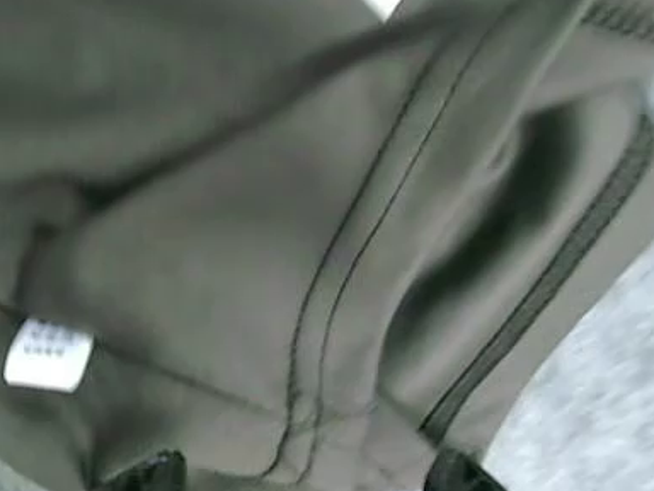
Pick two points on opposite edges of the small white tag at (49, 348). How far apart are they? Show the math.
Actual span ≈ 1.4 cm
Edge pixels: (39, 390), (56, 325)
Span in pixels = √((56 - 39)² + (390 - 325)²) = 67 px
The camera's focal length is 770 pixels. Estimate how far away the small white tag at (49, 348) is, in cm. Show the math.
Depth = focal length · actual span / span in pixels = 770 · 1.4 / 67 = 16.1 cm
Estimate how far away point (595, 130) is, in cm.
16.4
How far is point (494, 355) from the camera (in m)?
0.167
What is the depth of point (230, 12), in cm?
16.5
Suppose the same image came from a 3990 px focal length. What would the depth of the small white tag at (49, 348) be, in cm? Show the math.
Depth = focal length · actual span / span in pixels = 3990 · 1.4 / 67 = 83.4 cm
